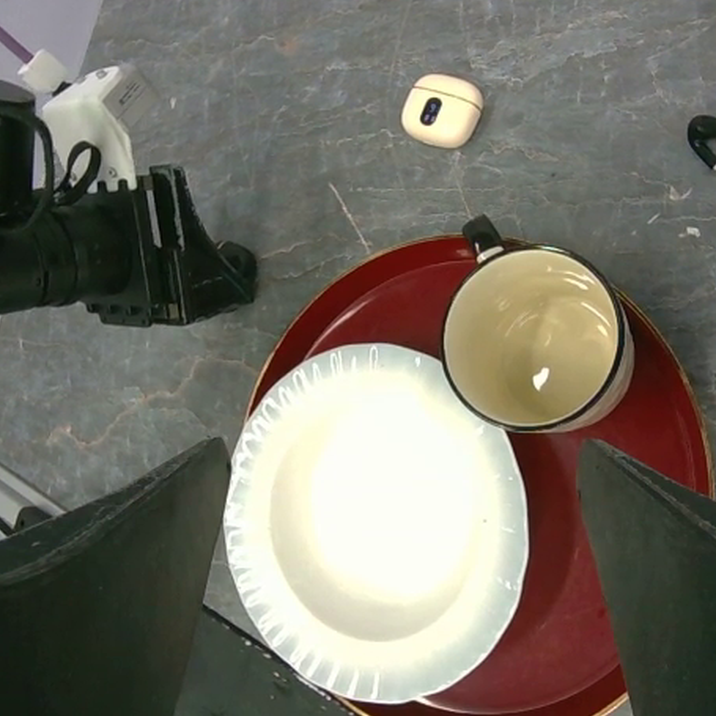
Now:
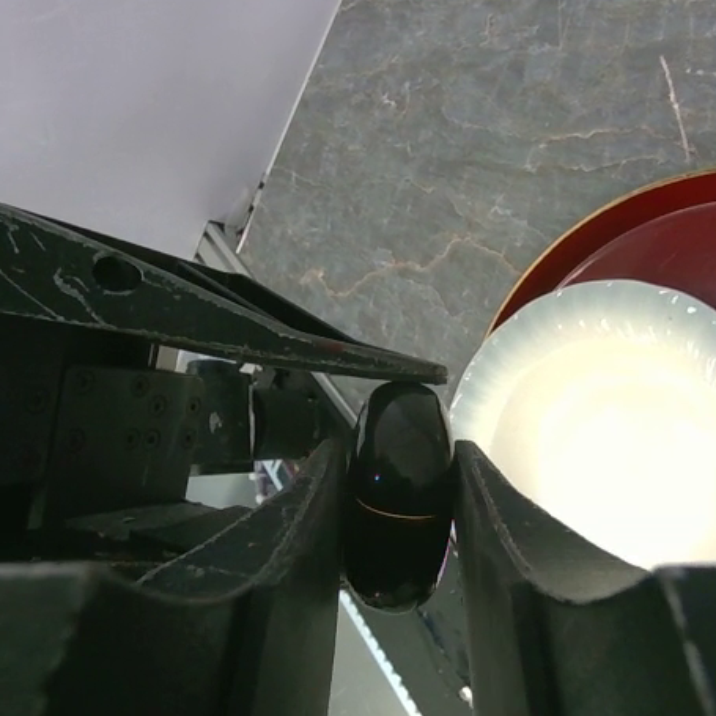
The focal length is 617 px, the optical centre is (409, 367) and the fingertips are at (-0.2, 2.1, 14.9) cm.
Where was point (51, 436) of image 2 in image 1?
out of view
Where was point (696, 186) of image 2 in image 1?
[378, 265]
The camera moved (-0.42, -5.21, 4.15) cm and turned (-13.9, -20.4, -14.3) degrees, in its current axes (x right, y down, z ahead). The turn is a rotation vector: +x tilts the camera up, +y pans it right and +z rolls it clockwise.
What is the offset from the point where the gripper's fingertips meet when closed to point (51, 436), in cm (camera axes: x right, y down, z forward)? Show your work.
In image 1: out of view, so can't triangulate
Estimated depth ≈ 14.9 cm
Right of the camera ≈ -8.8 cm
Down from the camera ≈ 1.7 cm
Offset = (right, down, depth) - fingertips = (-8.8, 1.7, 14.9) - (-0.2, 2.1, 14.9) = (-8.6, -0.4, 0.0) cm
Would the fingertips close on that exact spot? no
